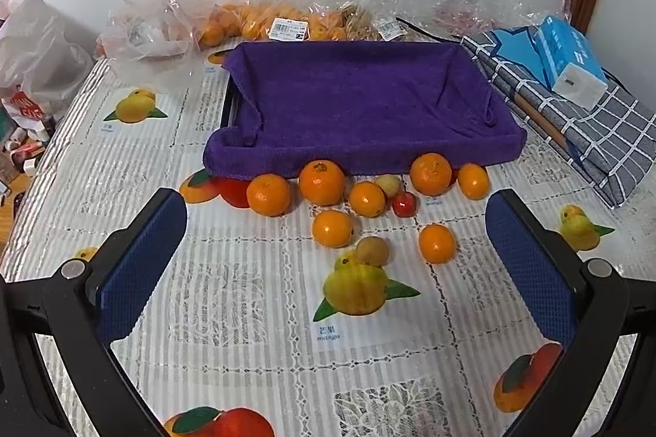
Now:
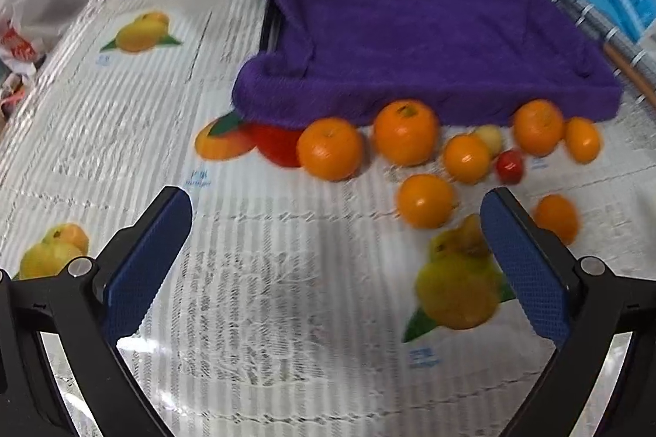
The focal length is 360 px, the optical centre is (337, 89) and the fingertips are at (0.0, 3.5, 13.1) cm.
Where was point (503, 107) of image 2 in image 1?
[401, 159]
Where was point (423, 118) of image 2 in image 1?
[332, 172]
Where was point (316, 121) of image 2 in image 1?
[258, 176]
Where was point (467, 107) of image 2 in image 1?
[369, 162]
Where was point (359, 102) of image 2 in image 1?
[290, 161]
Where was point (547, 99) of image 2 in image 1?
[436, 152]
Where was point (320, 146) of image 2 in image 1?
[260, 193]
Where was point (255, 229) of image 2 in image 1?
[219, 247]
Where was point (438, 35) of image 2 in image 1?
[362, 101]
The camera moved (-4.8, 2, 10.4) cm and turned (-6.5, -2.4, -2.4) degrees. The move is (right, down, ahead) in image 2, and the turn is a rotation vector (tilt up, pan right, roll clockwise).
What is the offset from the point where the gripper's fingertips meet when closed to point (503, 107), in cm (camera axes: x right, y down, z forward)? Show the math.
Match in image 1: (401, 159)
Lens distortion: too large to triangulate
Estimated depth ≈ 24.9 cm
Right of the camera ≈ 12.5 cm
Down from the camera ≈ 1.4 cm
From the fingertips = (right, down, depth) − fingertips = (12.5, 1.4, 24.9) − (0.0, 3.5, 13.1) = (12.5, -2.1, 11.8) cm
Between the fingers? no
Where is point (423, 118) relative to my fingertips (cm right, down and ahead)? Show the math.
Match in image 1: (332, 172)
Lens distortion: small
With the camera's turn undone = (332, 172) rotated by (6.5, 2.4, 2.4) degrees = (344, 130)
Shift in x = 344 − 423 = -79 px
Pixels from centre = 344 − 337 = 7 px
Depth = (focal length × move right − pixels from centre × move ahead) / shift = (360 × (-4.8) − 7 × 10.4) / (-79) = (-1728 − 72.8) / (-79) = -1800.8 / (-79) = 22.8 cm
Right of the camera ≈ 5.6 cm
Down from the camera ≈ 1.9 cm
From the fingertips = (right, down, depth) − fingertips = (5.6, 1.9, 22.8) − (0.0, 3.5, 13.1) = (5.6, -1.6, 9.7) cm
Between the fingers? no
